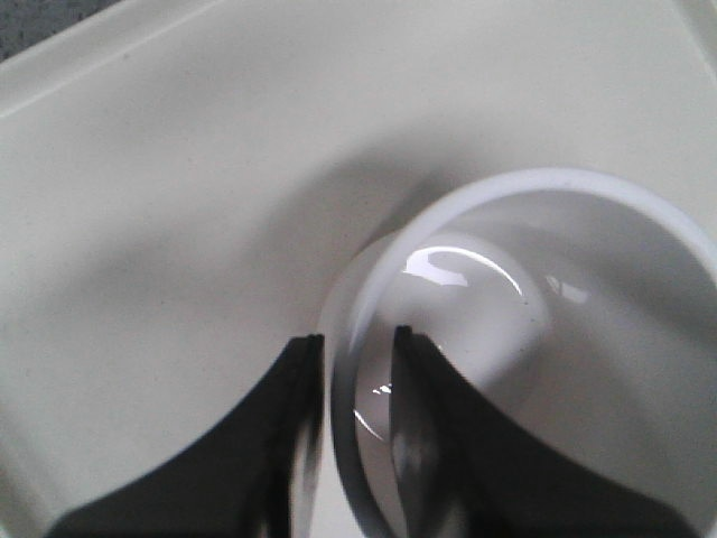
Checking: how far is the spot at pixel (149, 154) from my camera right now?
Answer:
~18.3 cm.
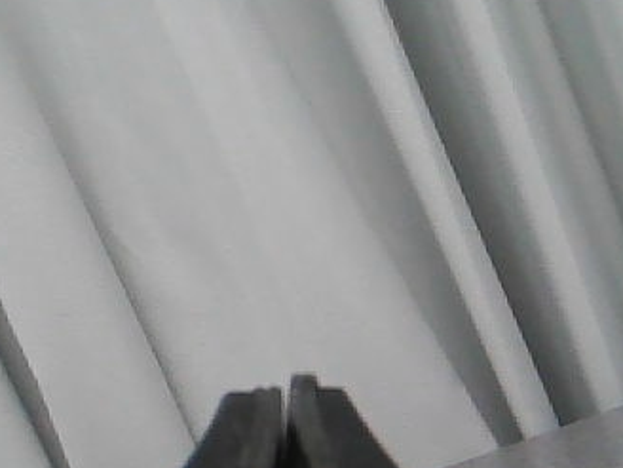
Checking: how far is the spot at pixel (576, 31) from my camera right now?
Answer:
~67.1 cm.
